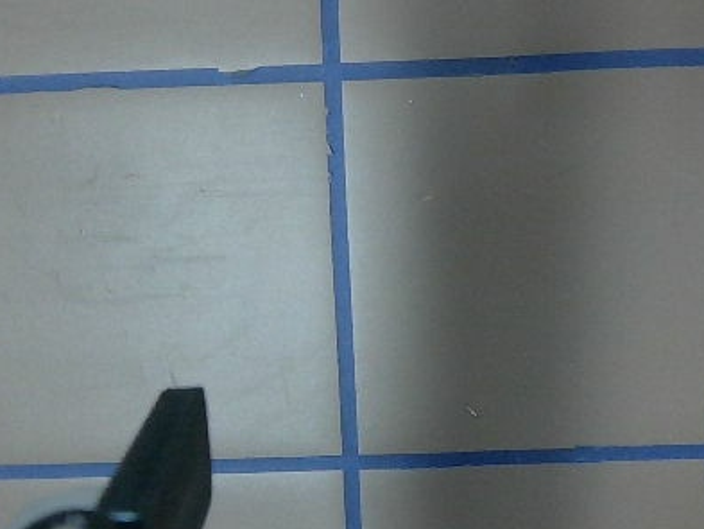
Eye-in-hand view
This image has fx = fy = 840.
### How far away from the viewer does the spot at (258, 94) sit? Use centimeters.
46.8 cm from the camera.

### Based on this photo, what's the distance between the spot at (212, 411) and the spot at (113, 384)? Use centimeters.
6.2 cm or so.

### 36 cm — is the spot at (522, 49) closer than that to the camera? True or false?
false

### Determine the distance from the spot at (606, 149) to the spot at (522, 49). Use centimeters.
approx 7.4 cm

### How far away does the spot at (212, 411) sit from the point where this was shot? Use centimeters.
It's 52.5 cm away.

